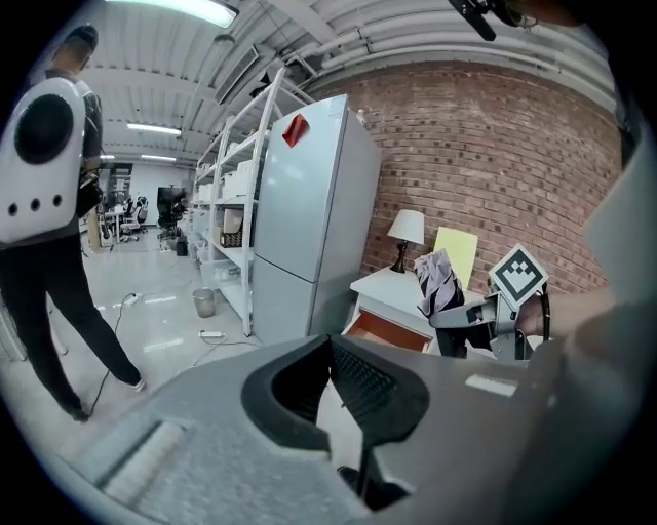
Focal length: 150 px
Operator: Guess how far the point at column 378, row 194 is from the lens. A rough figure will do.
Robot: About 103 centimetres
Operator: From where this photo was taken, how far away is the point at column 361, row 285? A rough figure will do.
Robot: About 57 centimetres
Operator: I want to know how far the point at column 471, row 291 is from the camera. A rough figure will do.
Robot: About 72 centimetres
Operator: Between the point at column 269, row 252 and the point at column 369, row 291, which is at greater depth?
Robot: The point at column 269, row 252
Operator: How far away does the point at column 271, row 313 sit from the point where this was shot? A rough figure will do.
Robot: About 88 centimetres
Operator: Let me know the depth of the point at column 239, row 192. A rough figure will do.
Robot: About 96 centimetres
